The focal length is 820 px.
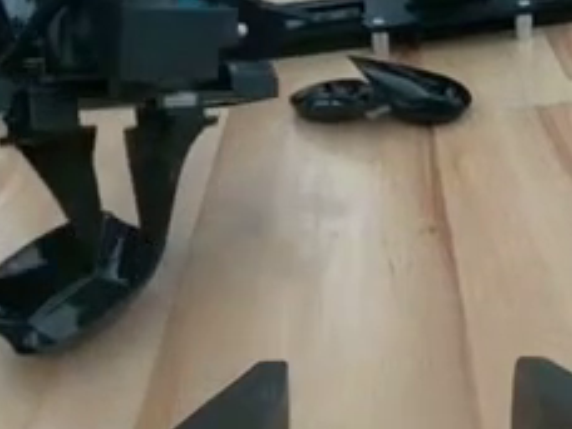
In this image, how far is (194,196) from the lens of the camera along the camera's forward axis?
48.9 cm

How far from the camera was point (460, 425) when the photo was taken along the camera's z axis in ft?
1.001

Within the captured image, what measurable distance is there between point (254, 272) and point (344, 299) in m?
0.054

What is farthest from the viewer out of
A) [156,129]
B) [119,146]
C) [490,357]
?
[119,146]

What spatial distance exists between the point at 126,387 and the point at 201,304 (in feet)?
0.196

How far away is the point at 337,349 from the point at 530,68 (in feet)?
0.975

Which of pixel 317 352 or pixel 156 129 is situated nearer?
pixel 317 352

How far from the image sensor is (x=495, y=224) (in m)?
0.413

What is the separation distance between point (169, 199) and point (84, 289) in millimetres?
70

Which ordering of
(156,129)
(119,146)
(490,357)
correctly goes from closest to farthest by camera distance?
1. (490,357)
2. (156,129)
3. (119,146)

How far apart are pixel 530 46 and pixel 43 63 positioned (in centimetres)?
35.9

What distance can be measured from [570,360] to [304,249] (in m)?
0.151

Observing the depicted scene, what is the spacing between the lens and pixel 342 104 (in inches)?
21.00

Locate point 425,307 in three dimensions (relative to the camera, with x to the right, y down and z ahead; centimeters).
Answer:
(6.4, 4.3, 36.7)

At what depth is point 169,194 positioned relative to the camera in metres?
0.425

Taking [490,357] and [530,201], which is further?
[530,201]

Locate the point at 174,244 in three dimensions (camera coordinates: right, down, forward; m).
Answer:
(-0.060, 0.017, 0.450)

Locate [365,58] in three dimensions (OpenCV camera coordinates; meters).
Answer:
(0.056, -0.107, 0.567)

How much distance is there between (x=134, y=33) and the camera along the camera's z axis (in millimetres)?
353

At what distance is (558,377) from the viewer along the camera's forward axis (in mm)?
95

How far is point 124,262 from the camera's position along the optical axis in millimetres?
402

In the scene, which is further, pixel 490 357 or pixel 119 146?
pixel 119 146

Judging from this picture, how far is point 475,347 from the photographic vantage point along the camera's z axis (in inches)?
13.35
